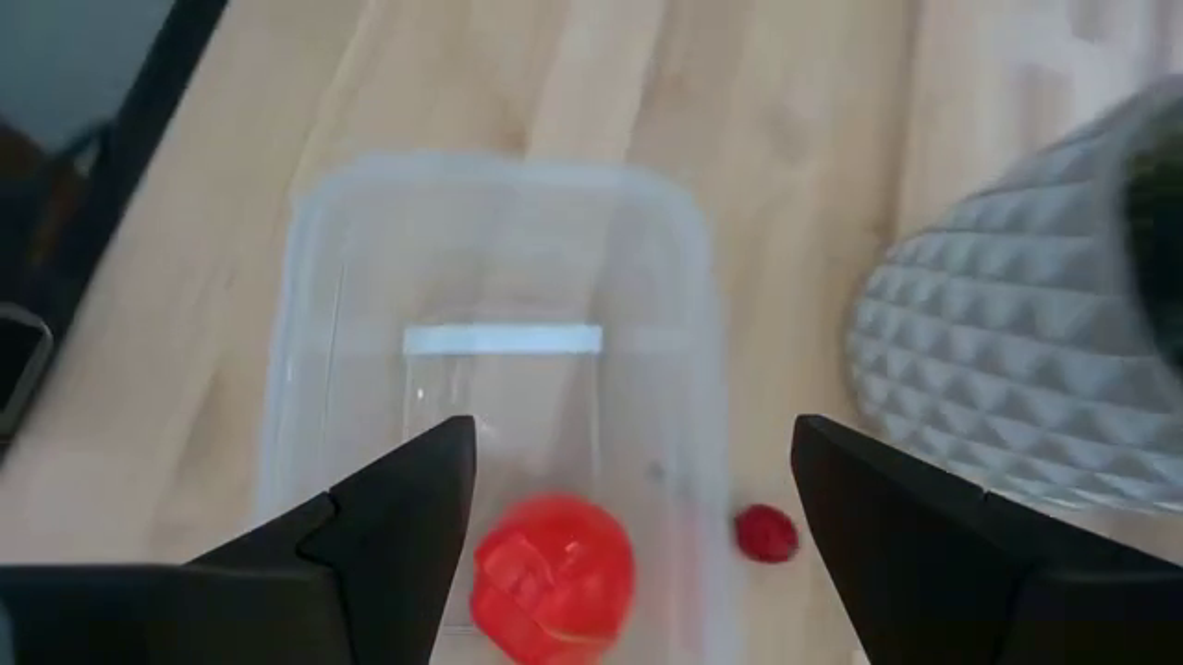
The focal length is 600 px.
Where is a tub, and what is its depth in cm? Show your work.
Position in the image: (492, 351)
Endpoints: (268, 410), (725, 410)
Size in the image = 725 - 268 = 457 px
Physical size ≈ 18.9 cm
Depth = focal length × physical size / size in the image = 600 × 18.9 / 457 = 24.8 cm
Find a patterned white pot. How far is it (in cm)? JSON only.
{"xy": [1017, 351], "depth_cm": 18.5}
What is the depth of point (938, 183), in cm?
30.3
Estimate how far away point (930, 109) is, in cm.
31.5
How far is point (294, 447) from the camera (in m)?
0.236
